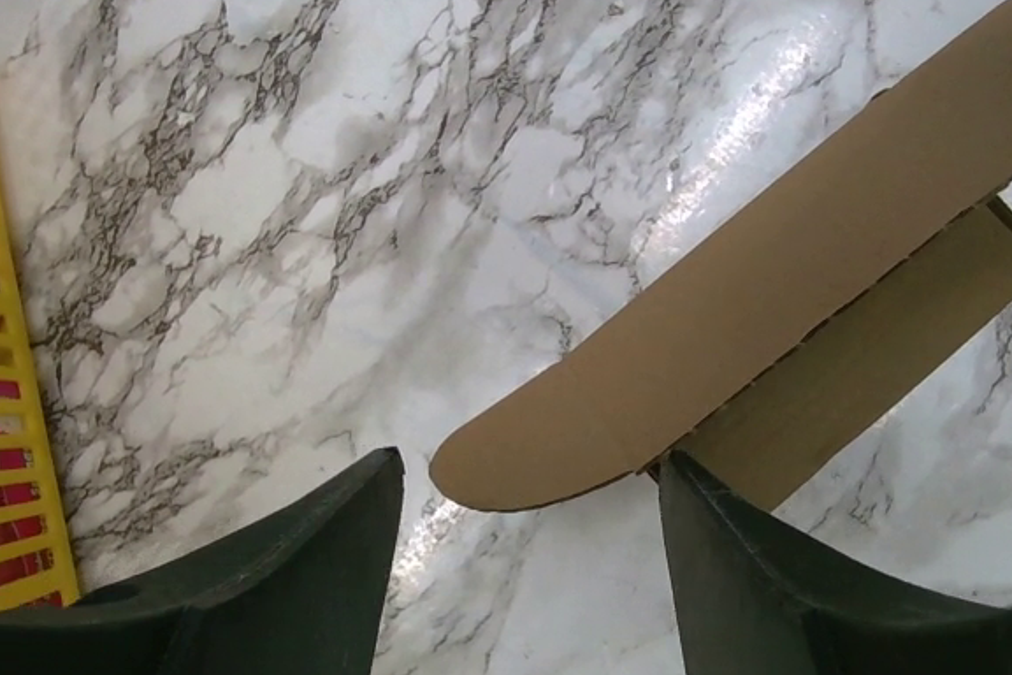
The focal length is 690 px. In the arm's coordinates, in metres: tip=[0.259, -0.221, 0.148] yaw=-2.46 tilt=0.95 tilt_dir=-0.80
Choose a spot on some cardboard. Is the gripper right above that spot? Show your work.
Cardboard: pixel (937, 143)
Where the gripper would land: (528, 466)
Gap right in the image ≈ 0.088 m
Gap up in the image ≈ 0.069 m
Image right, in the arm's axes = (cos(yaw), sin(yaw)) = (cos(-2.46), sin(-2.46)) = (-0.777, -0.630)
Image up, in the arm's axes = (-sin(yaw), cos(yaw)) = (0.630, -0.777)
Move = gap right * image right + gap up * image up = 0.088 * (-0.777, -0.630) + 0.069 * (0.630, -0.777) = (-0.025, -0.109) m
Target = tip + move = (0.259, -0.221) + (-0.025, -0.109) = (0.234, -0.330) m
Length of the move = sqrt((-0.025)^2 + (-0.109)^2) = 0.112 m
Lined up (within 0.02 m)? 0.112 >= 0.02, so no
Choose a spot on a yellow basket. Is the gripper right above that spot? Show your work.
Yellow basket: pixel (32, 556)
Where the gripper would land: (528, 466)
Gap right in the image ≈ -0.222 m
Gap up in the image ≈ -0.043 m
Image right, in the arm's axes = (cos(yaw), sin(yaw)) = (cos(-2.46), sin(-2.46)) = (-0.777, -0.630)
Image up, in the arm's axes = (-sin(yaw), cos(yaw)) = (0.630, -0.777)
Move = gap right * image right + gap up * image up = -0.222 * (-0.777, -0.630) + (-0.043) * (0.630, -0.777) = (0.145, 0.173) m
Target = tip + move = (0.259, -0.221) + (0.145, 0.173) = (0.404, -0.048) m
Length of the move = sqrt(0.145^2 + 0.173^2) = 0.226 m
Lined up (within 0.02 m)? 0.226 >= 0.02, so no
